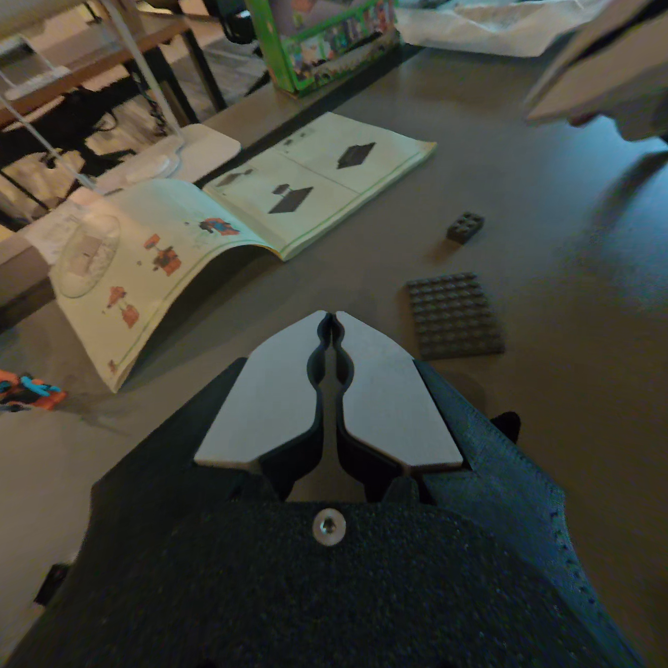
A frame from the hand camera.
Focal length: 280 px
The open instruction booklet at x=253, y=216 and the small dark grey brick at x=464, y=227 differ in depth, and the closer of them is the small dark grey brick.
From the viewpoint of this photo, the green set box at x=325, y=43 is 39.2 centimetres away.
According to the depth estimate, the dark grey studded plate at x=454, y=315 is 18.7 centimetres from the camera.
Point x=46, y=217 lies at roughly 36.5 centimetres from the camera.
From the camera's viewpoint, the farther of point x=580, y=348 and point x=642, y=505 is point x=580, y=348.
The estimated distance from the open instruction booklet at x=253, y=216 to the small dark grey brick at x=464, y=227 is 19.7 centimetres.
